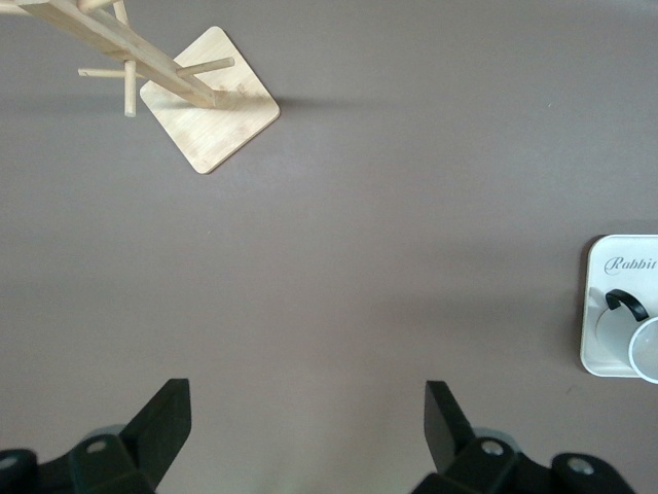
Find the depth of pixel (324, 219). Give it in meters.
0.620
Locate the rack with one point.
(211, 103)
Tell me the distance from the viewpoint to pixel (14, 270). Give it in meters.
0.666
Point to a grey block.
grey block not found
